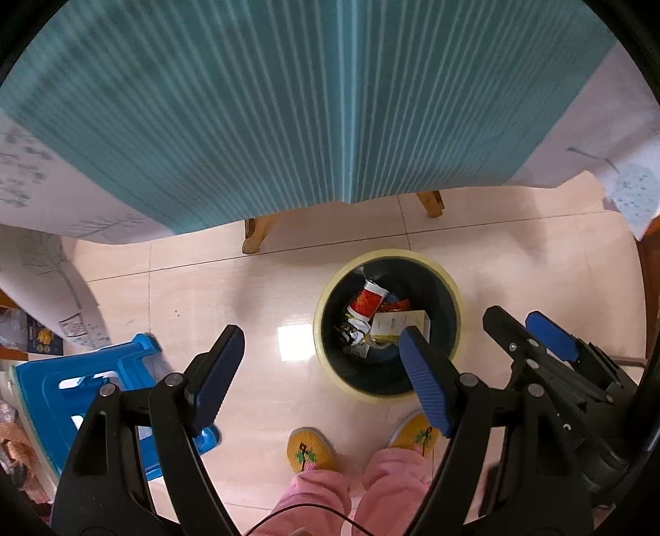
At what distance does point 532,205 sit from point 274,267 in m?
0.931

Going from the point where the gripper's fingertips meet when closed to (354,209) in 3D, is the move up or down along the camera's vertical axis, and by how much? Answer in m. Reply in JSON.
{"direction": "up", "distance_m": 0.181}

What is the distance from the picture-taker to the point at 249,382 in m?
0.628

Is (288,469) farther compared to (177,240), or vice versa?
(177,240)

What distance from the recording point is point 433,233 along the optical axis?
689 millimetres

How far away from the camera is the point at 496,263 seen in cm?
65.3

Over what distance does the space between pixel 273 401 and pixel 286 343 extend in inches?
7.01

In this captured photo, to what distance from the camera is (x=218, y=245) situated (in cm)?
71.4

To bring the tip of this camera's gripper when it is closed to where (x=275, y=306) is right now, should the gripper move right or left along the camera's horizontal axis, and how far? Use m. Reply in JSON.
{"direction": "left", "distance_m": 0.131}

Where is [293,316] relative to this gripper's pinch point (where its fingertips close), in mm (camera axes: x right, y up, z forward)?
(-81, -116, 527)

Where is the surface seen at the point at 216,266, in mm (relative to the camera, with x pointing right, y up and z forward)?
(-317, -19, 699)

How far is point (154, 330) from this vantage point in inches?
25.86

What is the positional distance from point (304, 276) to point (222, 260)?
0.247 metres

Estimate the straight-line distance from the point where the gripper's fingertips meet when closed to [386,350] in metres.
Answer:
0.497

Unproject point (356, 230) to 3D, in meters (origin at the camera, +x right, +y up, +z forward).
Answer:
(0.088, 0.082, 0.702)

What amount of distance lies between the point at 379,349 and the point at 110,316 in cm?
93.4

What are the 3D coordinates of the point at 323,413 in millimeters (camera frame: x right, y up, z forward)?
(-2, -418, 602)

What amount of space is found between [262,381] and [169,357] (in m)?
0.310

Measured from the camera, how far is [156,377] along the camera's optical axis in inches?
24.28

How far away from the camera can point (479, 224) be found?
68.7 centimetres

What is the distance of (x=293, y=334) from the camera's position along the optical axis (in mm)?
649

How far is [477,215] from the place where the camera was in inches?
27.29

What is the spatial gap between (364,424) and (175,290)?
68.6 centimetres
